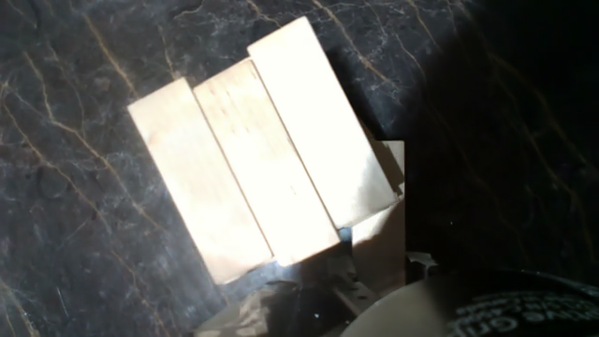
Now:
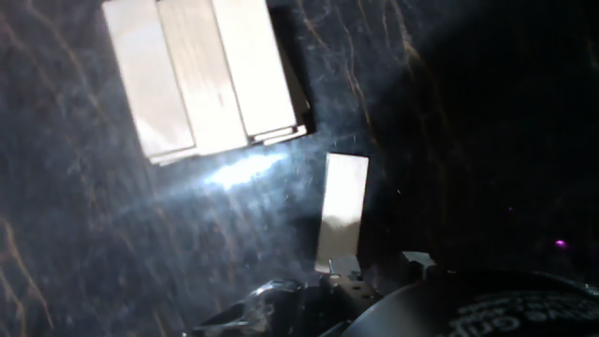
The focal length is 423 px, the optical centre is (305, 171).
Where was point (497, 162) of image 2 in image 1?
out of view
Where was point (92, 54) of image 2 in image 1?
[127, 157]
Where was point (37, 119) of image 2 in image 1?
[82, 243]
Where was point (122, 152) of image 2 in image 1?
[181, 260]
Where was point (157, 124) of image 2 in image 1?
[221, 238]
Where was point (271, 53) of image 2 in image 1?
[346, 116]
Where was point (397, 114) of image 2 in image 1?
[502, 143]
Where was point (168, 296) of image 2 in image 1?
out of view
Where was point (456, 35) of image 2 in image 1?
[553, 29]
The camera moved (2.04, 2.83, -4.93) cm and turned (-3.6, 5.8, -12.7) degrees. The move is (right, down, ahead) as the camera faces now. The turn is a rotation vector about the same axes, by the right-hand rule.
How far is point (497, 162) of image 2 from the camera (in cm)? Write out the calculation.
Same point in image 1: out of view, so can't triangulate
Estimated depth ≈ 27.4 cm
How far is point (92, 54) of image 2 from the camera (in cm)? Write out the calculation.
Same point in image 1: (127, 157)
Lens distortion: small
Corrected for the turn = (127, 157) rotated by (3.6, -5.8, 12.7) degrees = (84, 83)
Shift in y = 83 - 54 = 29 px
Pixels from centre = 83 - 171 = -88 px
Depth = (focal length * move down - pixels from centre * move ahead) / shift = (423 * 2.83 - (-88) * (-4.93)) / 29 = (1197.09 - 433.84) / 29 = 763.25 / 29 = 26.3 cm
